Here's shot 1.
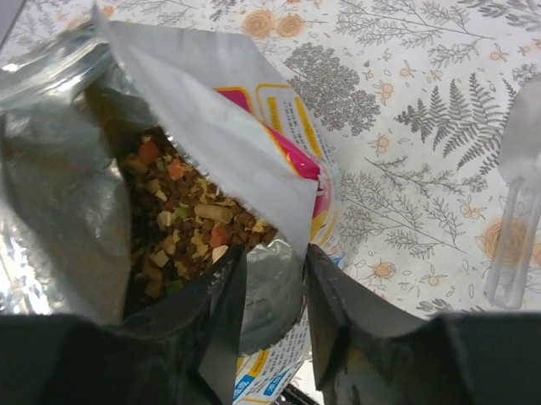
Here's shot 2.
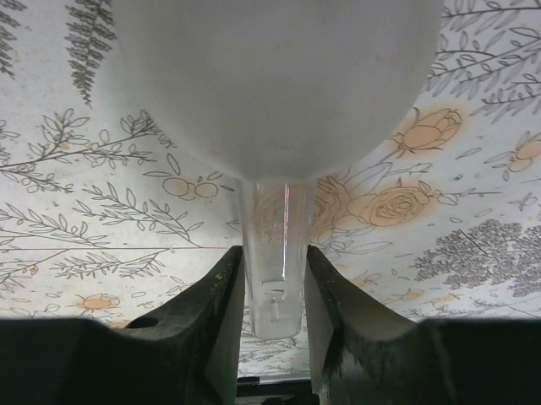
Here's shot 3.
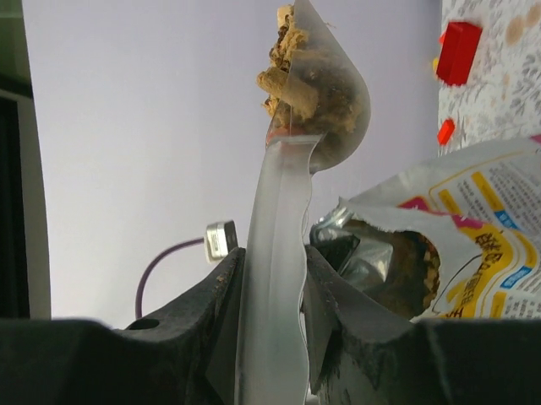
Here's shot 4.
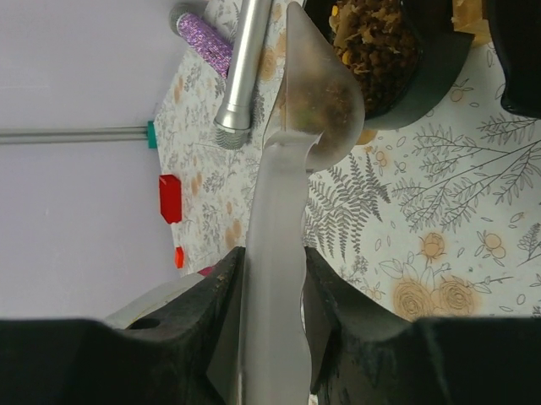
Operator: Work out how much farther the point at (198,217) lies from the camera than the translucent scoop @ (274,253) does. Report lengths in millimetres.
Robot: Roughly 604 mm.
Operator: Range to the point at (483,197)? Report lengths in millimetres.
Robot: It's about 230 mm away.
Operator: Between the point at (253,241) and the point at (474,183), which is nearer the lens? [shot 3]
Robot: That would be the point at (253,241).
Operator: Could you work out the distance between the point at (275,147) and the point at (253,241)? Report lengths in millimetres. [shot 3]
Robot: Straight line: 44 mm.
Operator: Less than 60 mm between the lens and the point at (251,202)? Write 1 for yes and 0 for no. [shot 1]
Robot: 0
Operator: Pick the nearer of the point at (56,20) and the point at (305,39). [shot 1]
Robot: the point at (305,39)
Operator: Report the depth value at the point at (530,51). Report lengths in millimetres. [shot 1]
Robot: Roughly 357 mm from the viewpoint.
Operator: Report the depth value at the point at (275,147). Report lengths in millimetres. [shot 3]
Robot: Roughly 155 mm.
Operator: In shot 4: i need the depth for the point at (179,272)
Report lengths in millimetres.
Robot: That's 928 mm.
